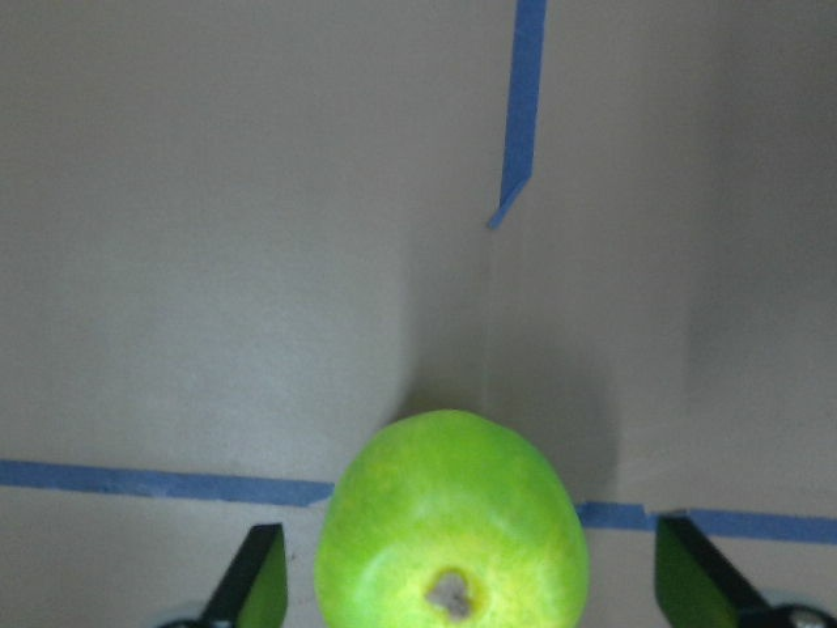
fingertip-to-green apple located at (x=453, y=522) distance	1.0 centimetres
